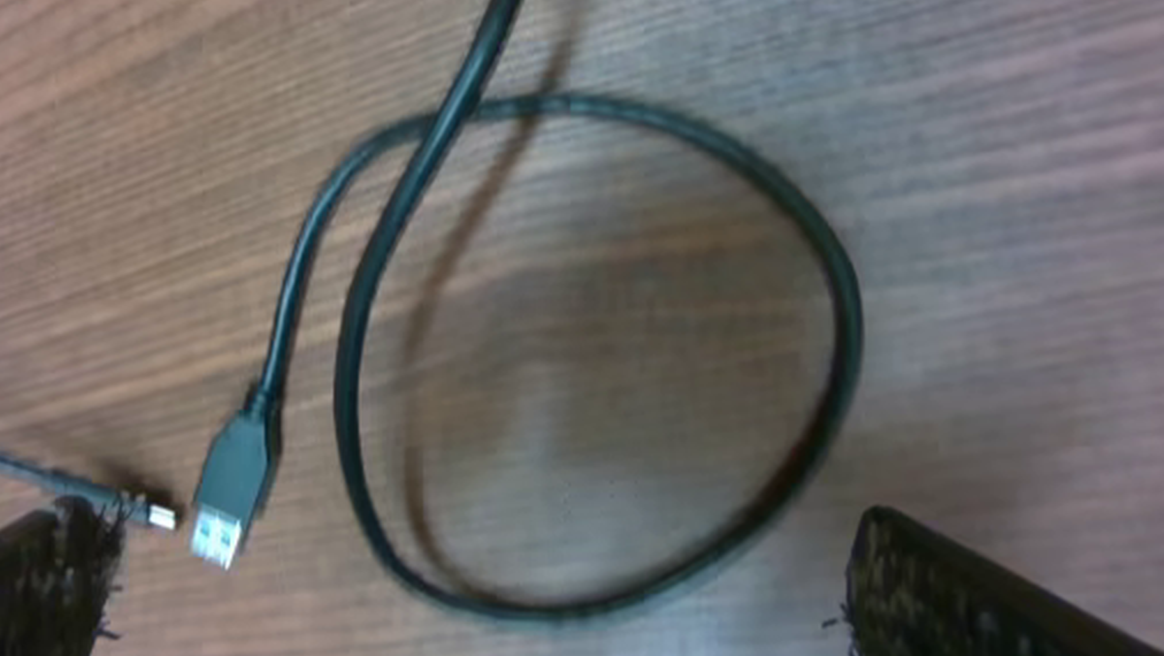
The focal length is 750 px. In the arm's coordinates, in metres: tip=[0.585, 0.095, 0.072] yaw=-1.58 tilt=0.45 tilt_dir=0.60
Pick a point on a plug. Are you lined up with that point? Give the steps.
Plug: pixel (244, 454)
Where the gripper would land: (578, 404)
Gap right in the image ≈ -0.082 m
Gap up in the image ≈ -0.019 m
Image right, in the arm's axes = (cos(yaw), sin(yaw)) = (cos(-1.58), sin(-1.58)) = (-0.009, -1.000)
Image up, in the arm's axes = (-sin(yaw), cos(yaw)) = (1.000, -0.009)
Move = gap right × image right + gap up × image up = -0.082 × (-0.009, -1.000) + (-0.019) × (1.000, -0.009) = (-0.018, 0.082) m
New position = tip + move = (0.585, 0.095) + (-0.018, 0.082) = (0.567, 0.177) m
Distance to move = √((-0.018)² + 0.082²) = 0.084 m
Lined up (within 0.02 m)? 0.084 ≥ 0.02, so no
